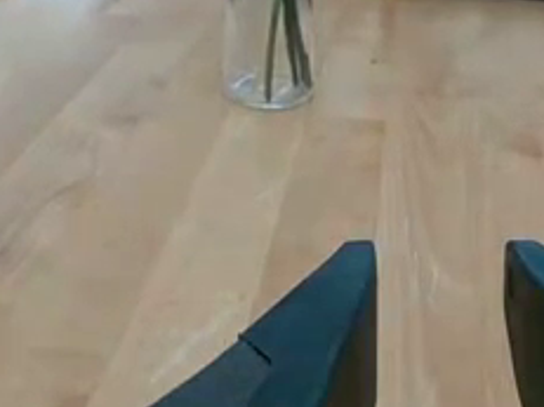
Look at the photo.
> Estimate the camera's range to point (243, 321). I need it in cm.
31.6cm
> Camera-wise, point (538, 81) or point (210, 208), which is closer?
point (210, 208)
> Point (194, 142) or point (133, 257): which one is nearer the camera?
point (133, 257)
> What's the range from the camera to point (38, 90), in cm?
48.1cm
